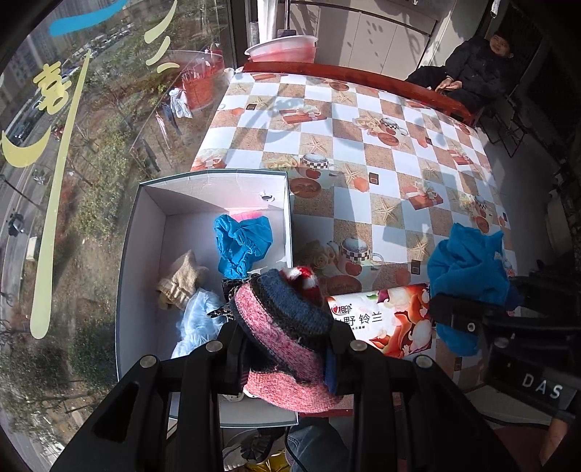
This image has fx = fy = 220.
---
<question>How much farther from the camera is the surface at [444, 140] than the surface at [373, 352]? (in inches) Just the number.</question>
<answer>14.1</answer>
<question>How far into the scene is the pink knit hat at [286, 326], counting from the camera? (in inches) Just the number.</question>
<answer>3.1</answer>
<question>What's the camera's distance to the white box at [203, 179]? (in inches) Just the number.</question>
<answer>10.5</answer>
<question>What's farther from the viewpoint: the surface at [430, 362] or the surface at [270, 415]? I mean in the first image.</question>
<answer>surface at [270, 415]</answer>
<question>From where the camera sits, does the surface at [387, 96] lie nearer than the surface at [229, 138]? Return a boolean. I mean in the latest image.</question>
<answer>false</answer>
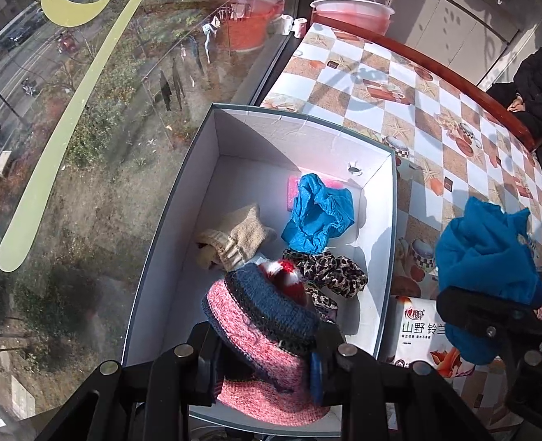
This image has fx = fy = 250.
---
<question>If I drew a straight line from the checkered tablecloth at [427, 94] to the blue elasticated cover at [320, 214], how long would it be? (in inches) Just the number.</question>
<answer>17.0</answer>
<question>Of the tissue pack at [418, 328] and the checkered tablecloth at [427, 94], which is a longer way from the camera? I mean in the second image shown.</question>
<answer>checkered tablecloth</answer>
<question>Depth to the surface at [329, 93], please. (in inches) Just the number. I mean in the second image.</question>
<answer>15.3</answer>
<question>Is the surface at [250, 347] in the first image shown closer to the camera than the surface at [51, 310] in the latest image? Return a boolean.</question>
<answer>true</answer>
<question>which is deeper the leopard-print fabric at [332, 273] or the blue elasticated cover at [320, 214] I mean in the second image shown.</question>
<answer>blue elasticated cover</answer>
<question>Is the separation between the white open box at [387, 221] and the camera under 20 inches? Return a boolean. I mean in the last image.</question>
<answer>true</answer>
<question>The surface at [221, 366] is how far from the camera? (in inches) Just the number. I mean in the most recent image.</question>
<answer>2.9</answer>
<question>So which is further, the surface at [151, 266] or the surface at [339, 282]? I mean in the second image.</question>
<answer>surface at [339, 282]</answer>
